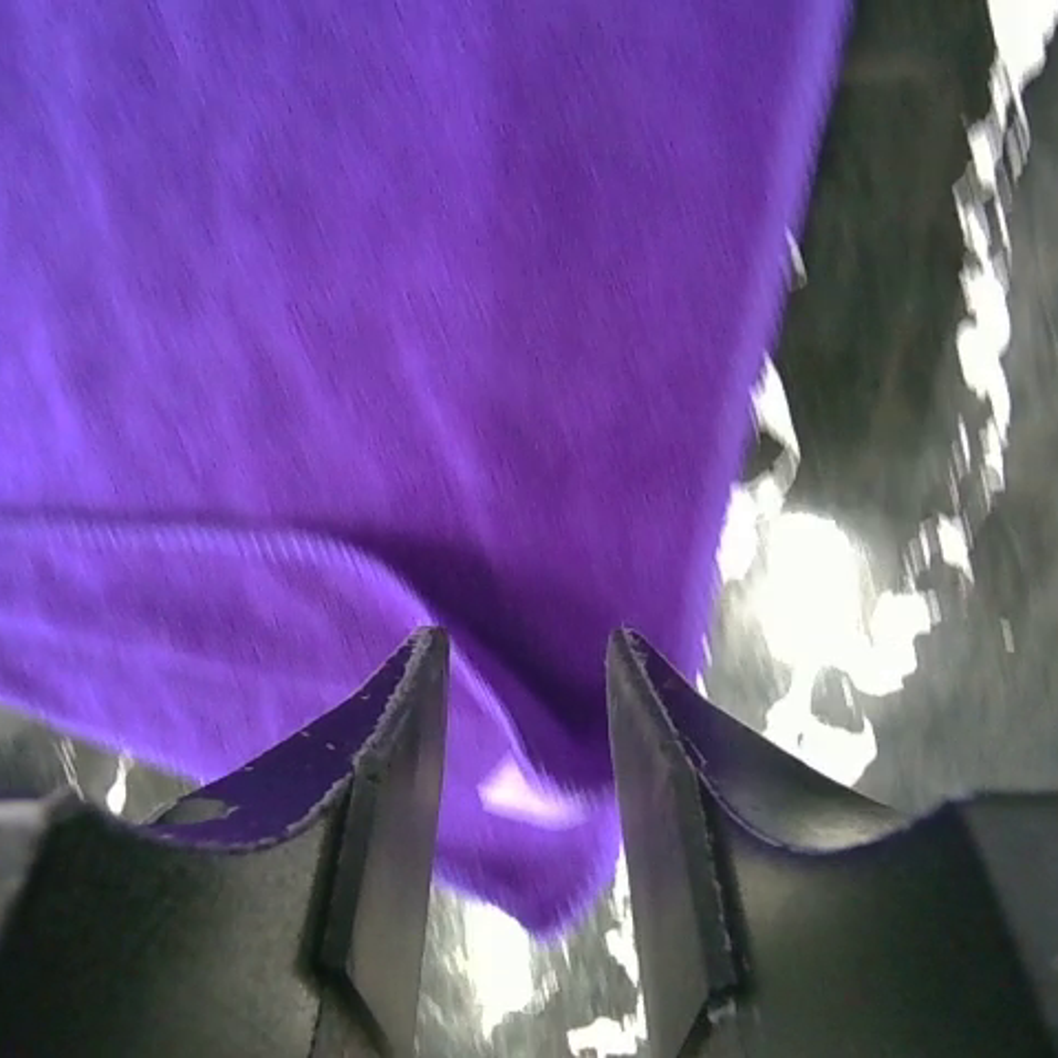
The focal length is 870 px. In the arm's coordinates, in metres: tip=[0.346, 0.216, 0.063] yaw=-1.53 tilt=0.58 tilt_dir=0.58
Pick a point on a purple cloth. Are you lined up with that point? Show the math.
Purple cloth: at (270, 336)
Going straight down, the gripper lands at: (595, 550)
Gap right in the image ≈ -0.078 m
Gap up in the image ≈ 0.043 m
Image right, in the arm's axes = (cos(yaw), sin(yaw)) = (cos(-1.53), sin(-1.53)) = (0.041, -0.999)
Image up, in the arm's axes = (-sin(yaw), cos(yaw)) = (0.999, 0.041)
Move = gap right × image right + gap up × image up = -0.078 × (0.041, -0.999) + 0.043 × (0.999, 0.041) = (0.040, 0.080) m
New position = tip + move = (0.346, 0.216) + (0.040, 0.080) = (0.386, 0.296) m
Length of the move = √(0.040² + 0.080²) = 0.089 m
Lined up (within 0.02 m)? 0.089 ≥ 0.02, so no
